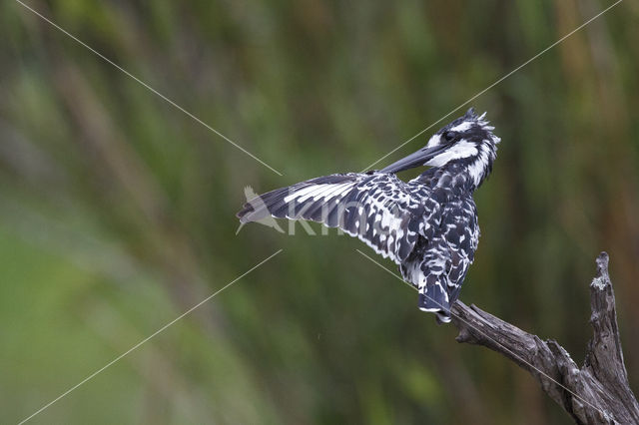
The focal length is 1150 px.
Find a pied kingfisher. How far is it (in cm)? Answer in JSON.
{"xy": [405, 210], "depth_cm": 90.6}
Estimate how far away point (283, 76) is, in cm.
107.9
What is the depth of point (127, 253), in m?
1.197
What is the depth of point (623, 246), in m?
1.024
